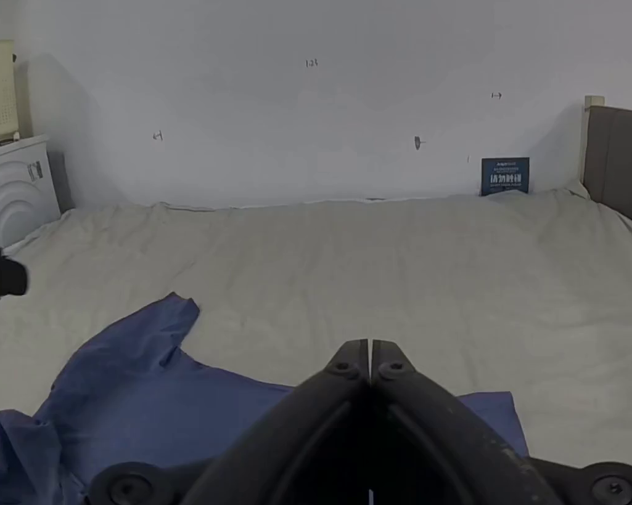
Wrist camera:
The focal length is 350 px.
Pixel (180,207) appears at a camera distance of 1197 mm.
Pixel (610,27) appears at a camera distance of 725 mm.
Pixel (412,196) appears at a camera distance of 1151 mm.
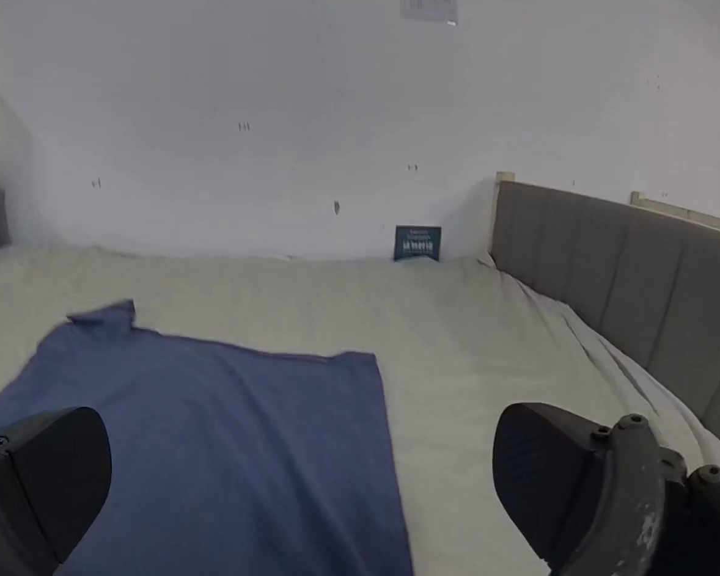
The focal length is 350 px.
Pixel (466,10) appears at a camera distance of 991 mm.
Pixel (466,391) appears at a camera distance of 540 mm.
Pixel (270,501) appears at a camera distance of 335 mm.
